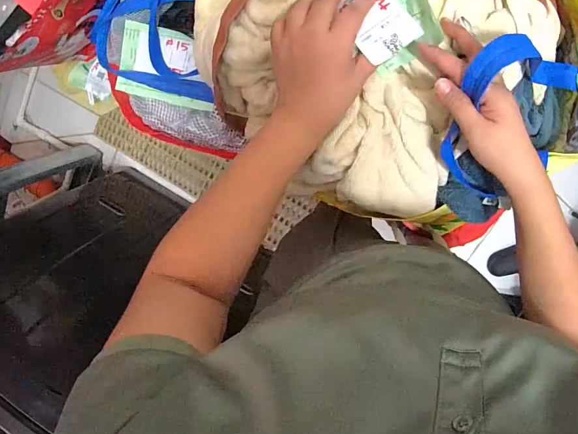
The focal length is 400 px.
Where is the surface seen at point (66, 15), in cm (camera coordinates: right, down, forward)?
(-28.1, -26.1, 40.7)

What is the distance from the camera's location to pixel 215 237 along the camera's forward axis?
0.325 m

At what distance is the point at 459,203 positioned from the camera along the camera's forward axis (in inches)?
15.86

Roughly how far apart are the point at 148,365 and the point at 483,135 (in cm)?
29.2

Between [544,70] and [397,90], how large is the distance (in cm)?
17.5

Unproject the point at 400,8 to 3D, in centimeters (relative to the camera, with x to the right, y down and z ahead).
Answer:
(9.6, -19.0, 31.7)

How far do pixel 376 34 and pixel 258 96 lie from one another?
0.139 metres

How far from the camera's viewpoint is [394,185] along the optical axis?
411mm

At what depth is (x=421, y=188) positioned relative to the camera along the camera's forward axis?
0.410 meters

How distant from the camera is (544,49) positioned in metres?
0.354

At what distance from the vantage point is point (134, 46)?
0.469 meters

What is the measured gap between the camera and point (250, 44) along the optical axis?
0.370m

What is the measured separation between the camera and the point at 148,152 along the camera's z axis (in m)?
1.221

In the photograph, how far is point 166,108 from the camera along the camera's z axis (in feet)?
1.803

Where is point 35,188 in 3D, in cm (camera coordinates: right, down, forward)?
(-96.9, -13.2, 132.1)
